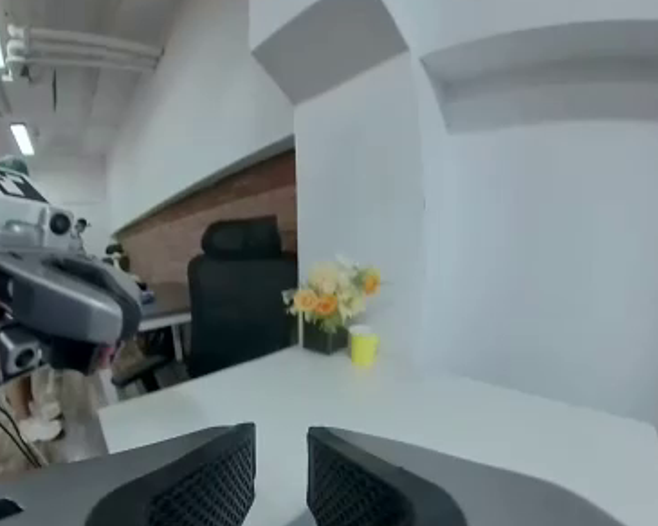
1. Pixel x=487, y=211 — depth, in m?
about 0.55 metres
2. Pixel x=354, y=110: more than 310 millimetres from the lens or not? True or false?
true
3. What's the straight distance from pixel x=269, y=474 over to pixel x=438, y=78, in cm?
about 77 centimetres
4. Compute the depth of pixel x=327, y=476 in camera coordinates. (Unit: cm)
about 8 centimetres
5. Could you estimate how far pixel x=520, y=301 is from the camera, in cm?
about 51 centimetres
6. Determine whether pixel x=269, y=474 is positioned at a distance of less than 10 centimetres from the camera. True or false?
false
